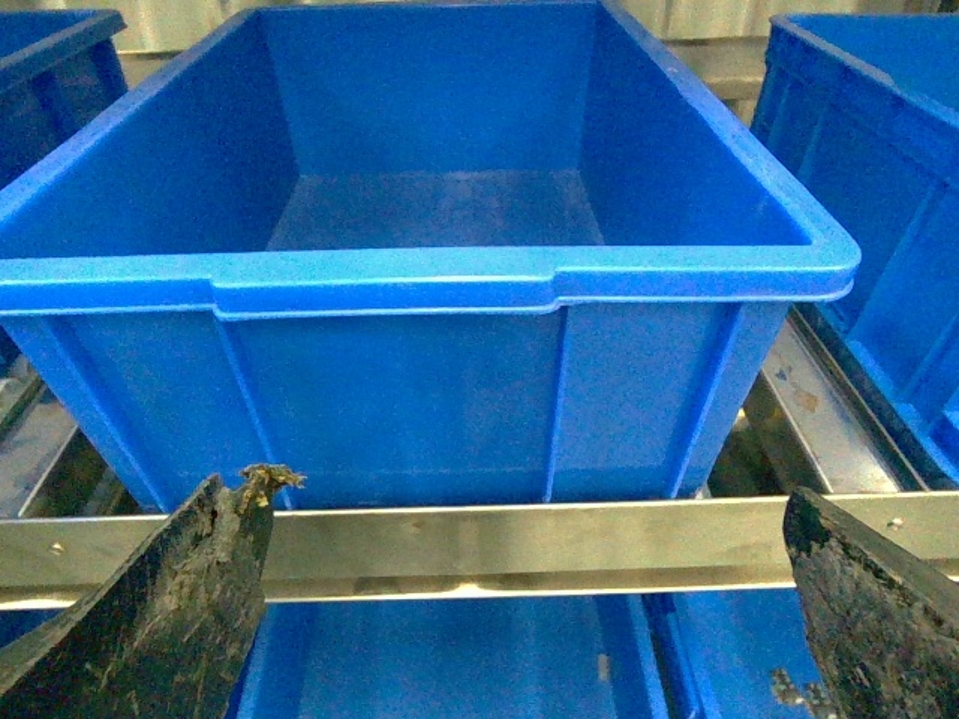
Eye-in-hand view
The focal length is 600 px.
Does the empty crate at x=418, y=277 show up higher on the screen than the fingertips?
Yes
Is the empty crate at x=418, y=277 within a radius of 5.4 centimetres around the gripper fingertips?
No
